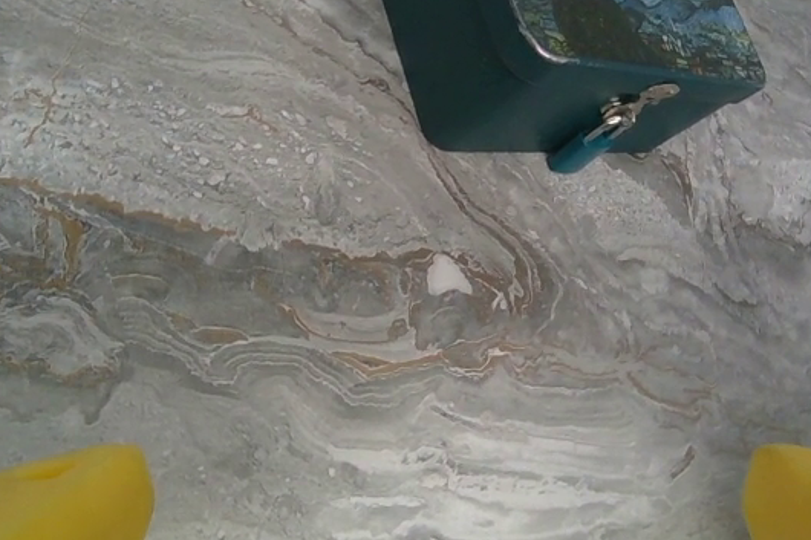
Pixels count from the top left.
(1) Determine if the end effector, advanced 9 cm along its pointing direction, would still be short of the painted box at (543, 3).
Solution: Yes
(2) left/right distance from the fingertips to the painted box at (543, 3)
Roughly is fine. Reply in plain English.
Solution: The side offset from the fingertips to the painted box at (543, 3) works out to 4 cm right.
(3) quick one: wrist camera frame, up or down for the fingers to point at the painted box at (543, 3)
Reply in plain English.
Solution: Pointing the TCP at the painted box at (543, 3) means moving it in the image up.
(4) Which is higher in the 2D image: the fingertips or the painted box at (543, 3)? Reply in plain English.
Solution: The painted box at (543, 3) is higher in the 2D image.
